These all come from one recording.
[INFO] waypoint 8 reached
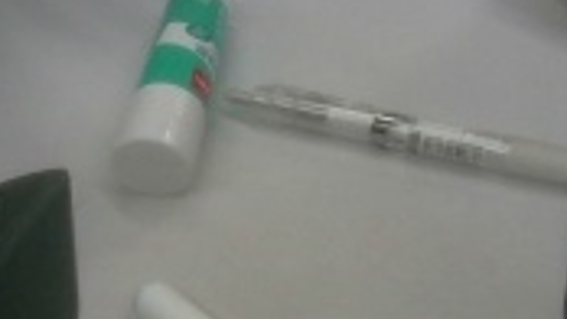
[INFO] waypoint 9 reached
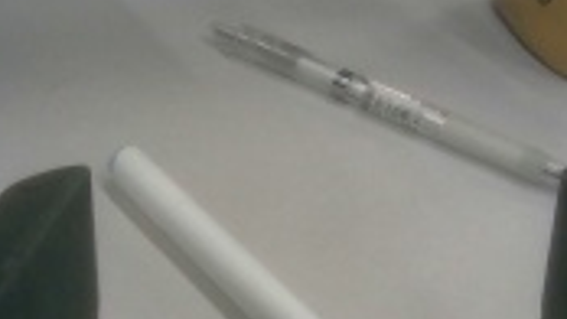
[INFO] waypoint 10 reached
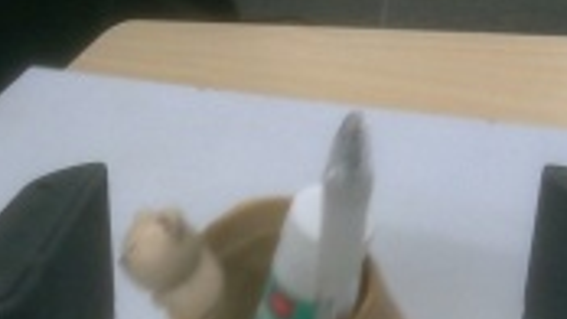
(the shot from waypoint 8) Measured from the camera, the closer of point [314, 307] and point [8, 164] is point [314, 307].
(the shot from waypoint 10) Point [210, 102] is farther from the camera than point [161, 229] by 240 millimeters.
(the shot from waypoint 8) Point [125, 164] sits 218 millimeters from the camera.
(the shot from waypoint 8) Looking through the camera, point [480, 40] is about 275 millimeters away.
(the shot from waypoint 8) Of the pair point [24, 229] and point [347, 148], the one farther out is point [347, 148].
